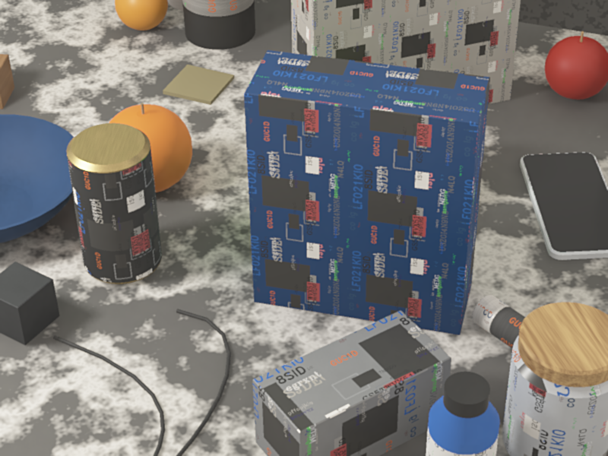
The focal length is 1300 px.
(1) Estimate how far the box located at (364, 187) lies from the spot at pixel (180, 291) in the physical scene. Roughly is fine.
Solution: 20cm
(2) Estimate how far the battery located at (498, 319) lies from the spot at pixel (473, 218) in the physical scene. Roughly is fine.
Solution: 8cm
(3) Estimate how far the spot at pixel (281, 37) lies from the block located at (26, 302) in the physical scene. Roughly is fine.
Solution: 50cm
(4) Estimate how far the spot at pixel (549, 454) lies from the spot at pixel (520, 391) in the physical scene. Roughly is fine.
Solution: 5cm
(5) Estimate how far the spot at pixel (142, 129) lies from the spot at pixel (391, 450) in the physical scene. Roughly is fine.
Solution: 37cm
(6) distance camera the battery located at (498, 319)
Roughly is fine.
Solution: 101cm
